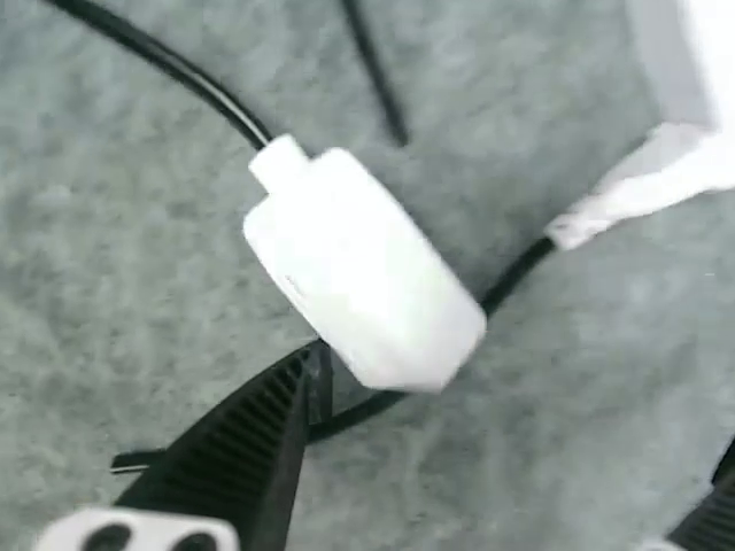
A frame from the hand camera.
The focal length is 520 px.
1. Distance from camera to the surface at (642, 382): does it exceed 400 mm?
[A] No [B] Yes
A
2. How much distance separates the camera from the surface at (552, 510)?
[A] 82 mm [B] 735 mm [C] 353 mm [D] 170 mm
D
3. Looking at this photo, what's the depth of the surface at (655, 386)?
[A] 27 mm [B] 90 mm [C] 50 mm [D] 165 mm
D
